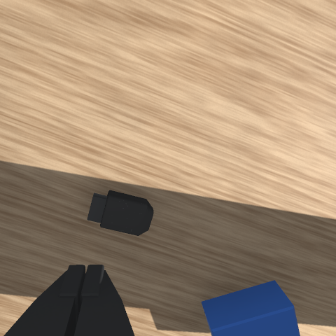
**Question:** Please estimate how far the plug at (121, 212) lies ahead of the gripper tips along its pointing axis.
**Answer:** Roughly 0.096 metres ahead of the tips.

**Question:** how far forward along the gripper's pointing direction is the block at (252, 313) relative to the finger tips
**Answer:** Still 0.090 metres.

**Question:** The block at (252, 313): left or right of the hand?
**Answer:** Confirmed: right.

